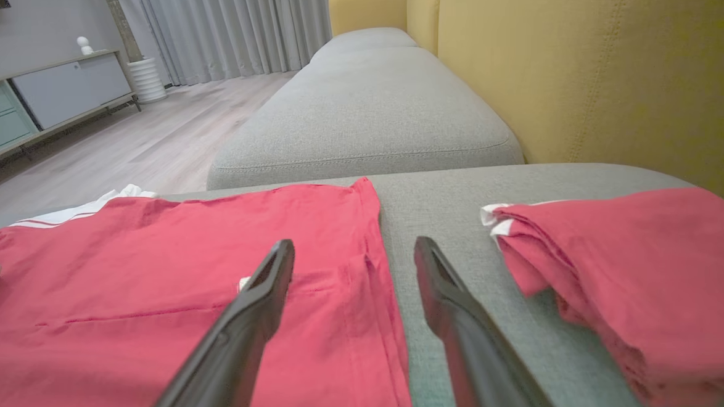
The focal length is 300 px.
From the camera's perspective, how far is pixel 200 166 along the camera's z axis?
1.39 m

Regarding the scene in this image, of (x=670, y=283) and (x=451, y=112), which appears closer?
(x=670, y=283)

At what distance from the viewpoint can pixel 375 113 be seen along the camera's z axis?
561mm

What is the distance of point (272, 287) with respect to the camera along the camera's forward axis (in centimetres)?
8.2

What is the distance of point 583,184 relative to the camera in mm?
294

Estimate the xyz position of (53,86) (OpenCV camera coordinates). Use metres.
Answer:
(-1.969, -0.755, 1.828)

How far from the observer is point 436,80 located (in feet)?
2.47

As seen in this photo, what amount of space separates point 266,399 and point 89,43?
3371mm

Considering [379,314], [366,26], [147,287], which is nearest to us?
[379,314]

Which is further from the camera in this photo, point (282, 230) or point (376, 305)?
point (282, 230)

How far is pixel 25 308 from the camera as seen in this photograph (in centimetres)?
18.9

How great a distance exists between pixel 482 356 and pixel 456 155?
0.44 meters

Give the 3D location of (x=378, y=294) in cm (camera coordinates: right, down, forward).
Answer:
(0.9, 5.2, 17.1)

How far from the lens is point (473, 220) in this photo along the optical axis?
0.800ft

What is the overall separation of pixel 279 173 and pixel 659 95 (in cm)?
51.7

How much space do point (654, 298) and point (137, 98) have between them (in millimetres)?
3295

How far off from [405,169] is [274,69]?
341.7cm

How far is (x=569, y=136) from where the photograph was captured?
442mm

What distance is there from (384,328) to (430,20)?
154.0 cm

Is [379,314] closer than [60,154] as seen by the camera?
Yes

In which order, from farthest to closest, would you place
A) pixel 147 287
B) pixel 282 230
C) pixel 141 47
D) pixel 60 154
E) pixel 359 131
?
pixel 141 47, pixel 60 154, pixel 359 131, pixel 282 230, pixel 147 287

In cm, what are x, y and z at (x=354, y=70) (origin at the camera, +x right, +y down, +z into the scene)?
(-2.2, -38.7, 90.9)

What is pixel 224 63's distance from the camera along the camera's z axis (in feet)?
11.05
